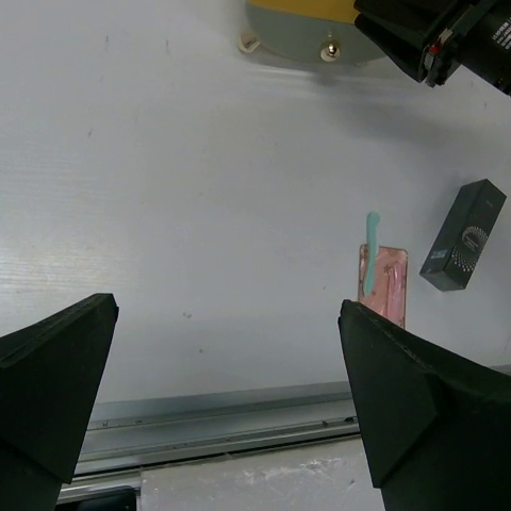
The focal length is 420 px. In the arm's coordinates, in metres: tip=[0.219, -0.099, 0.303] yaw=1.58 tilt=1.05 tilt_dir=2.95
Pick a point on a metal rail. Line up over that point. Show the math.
Metal rail: at (220, 426)
Where the gripper would land: (141, 312)
Offset right in the picture ≈ 0.090 m
Offset up in the picture ≈ -0.122 m
Picture right, in the arm's axes = (cos(yaw), sin(yaw)) = (cos(1.58), sin(1.58)) = (-0.009, 1.000)
Picture up, in the arm's axes = (-sin(yaw), cos(yaw)) = (-1.000, -0.009)
Move = offset right * picture right + offset up * picture up = 0.090 * (-0.009, 1.000) + (-0.122) * (-1.000, -0.009) = (0.121, 0.091) m
New position = tip + move = (0.219, -0.099) + (0.121, 0.091) = (0.340, -0.008) m
Distance to move = sqrt(0.121^2 + 0.091^2) = 0.151 m
Lined up before moving (within 0.02 m)? 0.151 >= 0.02, so no
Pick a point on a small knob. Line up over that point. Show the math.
Small knob: at (331, 49)
Where the gripper would land: (141, 312)
Offset right in the picture ≈ 0.183 m
Offset up in the picture ≈ 0.282 m
Picture right, in the arm's axes = (cos(yaw), sin(yaw)) = (cos(1.58), sin(1.58)) = (-0.009, 1.000)
Picture up, in the arm's axes = (-sin(yaw), cos(yaw)) = (-1.000, -0.009)
Move = offset right * picture right + offset up * picture up = 0.183 * (-0.009, 1.000) + 0.282 * (-1.000, -0.009) = (-0.284, 0.180) m
New position = tip + move = (0.219, -0.099) + (-0.284, 0.180) = (-0.065, 0.081) m
Distance to move = sqrt((-0.284)^2 + 0.180^2) = 0.336 m
Lined up before moving (within 0.02 m)? 0.336 >= 0.02, so no
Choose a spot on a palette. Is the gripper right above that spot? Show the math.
Palette: at (385, 284)
Where the gripper would land: (141, 312)
Offset right in the picture ≈ 0.296 m
Offset up in the picture ≈ 0.036 m
Picture right, in the arm's axes = (cos(yaw), sin(yaw)) = (cos(1.58), sin(1.58)) = (-0.009, 1.000)
Picture up, in the arm's axes = (-sin(yaw), cos(yaw)) = (-1.000, -0.009)
Move = offset right * picture right + offset up * picture up = 0.296 * (-0.009, 1.000) + 0.036 * (-1.000, -0.009) = (-0.039, 0.296) m
New position = tip + move = (0.219, -0.099) + (-0.039, 0.296) = (0.180, 0.197) m
Distance to move = sqrt((-0.039)^2 + 0.296^2) = 0.299 m
Lined up (within 0.02 m)? 0.299 >= 0.02, so no
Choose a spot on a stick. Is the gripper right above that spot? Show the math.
Stick: at (371, 236)
Where the gripper would land: (141, 312)
Offset right in the picture ≈ 0.275 m
Offset up in the picture ≈ 0.095 m
Picture right, in the arm's axes = (cos(yaw), sin(yaw)) = (cos(1.58), sin(1.58)) = (-0.009, 1.000)
Picture up, in the arm's axes = (-sin(yaw), cos(yaw)) = (-1.000, -0.009)
Move = offset right * picture right + offset up * picture up = 0.275 * (-0.009, 1.000) + 0.095 * (-1.000, -0.009) = (-0.097, 0.274) m
New position = tip + move = (0.219, -0.099) + (-0.097, 0.274) = (0.122, 0.175) m
Distance to move = sqrt((-0.097)^2 + 0.274^2) = 0.291 m
Lined up (within 0.02 m)? 0.291 >= 0.02, so no
